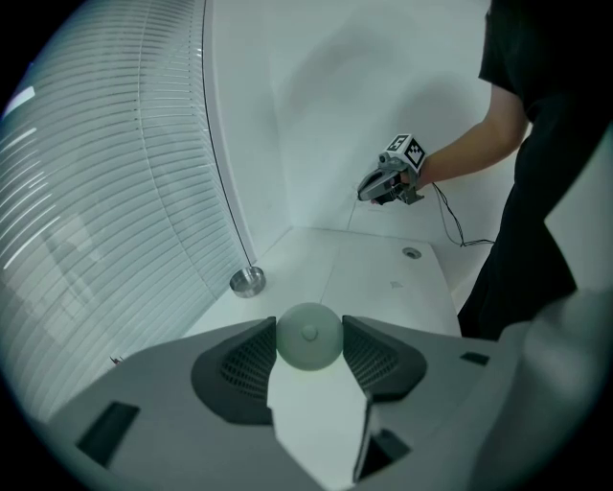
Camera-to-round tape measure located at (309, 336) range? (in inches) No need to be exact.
4

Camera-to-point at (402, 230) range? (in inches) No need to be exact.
19

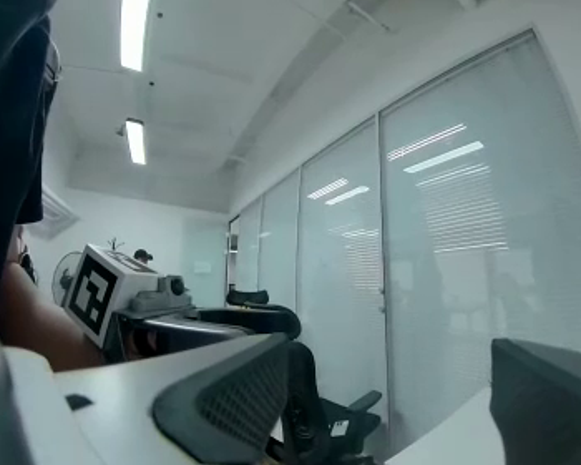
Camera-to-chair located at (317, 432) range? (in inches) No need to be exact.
38

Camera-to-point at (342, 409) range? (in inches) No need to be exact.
46

